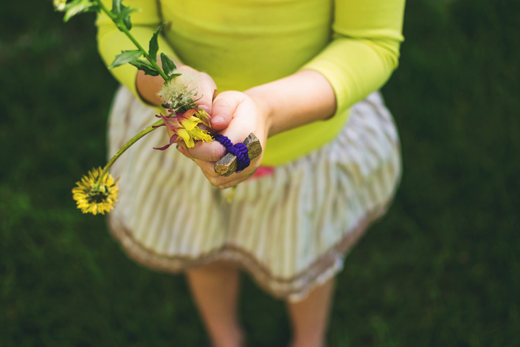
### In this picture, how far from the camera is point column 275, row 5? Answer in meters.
~1.02 meters

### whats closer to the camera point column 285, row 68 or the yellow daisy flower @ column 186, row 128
The yellow daisy flower @ column 186, row 128

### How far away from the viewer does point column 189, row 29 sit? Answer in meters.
~1.07 meters

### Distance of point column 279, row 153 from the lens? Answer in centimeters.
~116 centimeters

